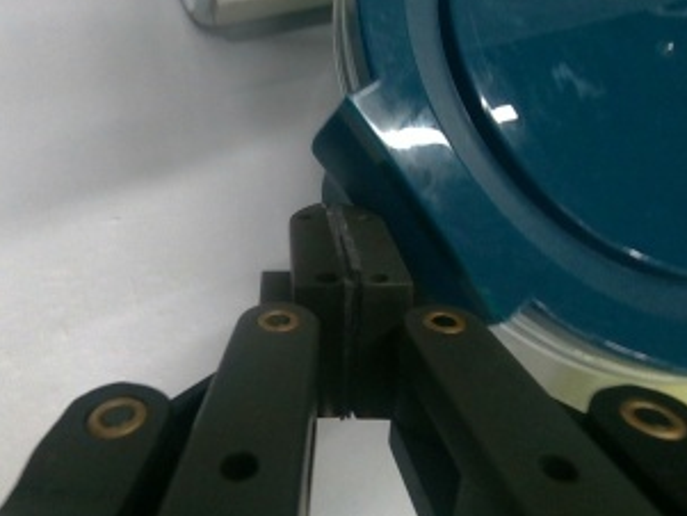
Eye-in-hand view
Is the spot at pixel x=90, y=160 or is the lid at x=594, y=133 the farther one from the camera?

Looks like the spot at pixel x=90, y=160.

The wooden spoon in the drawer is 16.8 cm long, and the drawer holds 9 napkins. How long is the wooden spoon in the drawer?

The wooden spoon is 16.8 cm long.

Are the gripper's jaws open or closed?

The gripper's jaws are closed, with their tips pressed together.

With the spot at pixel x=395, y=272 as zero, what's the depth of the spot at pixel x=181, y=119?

It's 64 mm deeper.

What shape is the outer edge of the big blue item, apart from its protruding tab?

Its outer edge is curved, like part of a circle.

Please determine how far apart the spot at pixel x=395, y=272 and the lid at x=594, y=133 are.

It comes to 52 mm.

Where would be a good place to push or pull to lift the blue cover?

Under its protruding edge tab

